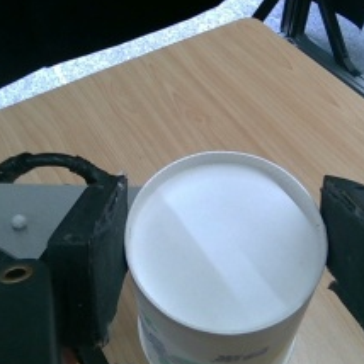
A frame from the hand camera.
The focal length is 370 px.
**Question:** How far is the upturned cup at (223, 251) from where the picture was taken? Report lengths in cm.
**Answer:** 8.9 cm

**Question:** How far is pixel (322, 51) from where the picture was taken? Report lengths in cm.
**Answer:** 150.4 cm

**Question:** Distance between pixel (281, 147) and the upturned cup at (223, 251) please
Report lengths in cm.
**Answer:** 36.6 cm

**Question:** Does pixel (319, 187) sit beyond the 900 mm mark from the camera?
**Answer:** no

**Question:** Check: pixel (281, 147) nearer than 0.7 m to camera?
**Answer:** yes

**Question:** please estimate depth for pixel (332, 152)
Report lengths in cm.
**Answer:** 42.4 cm

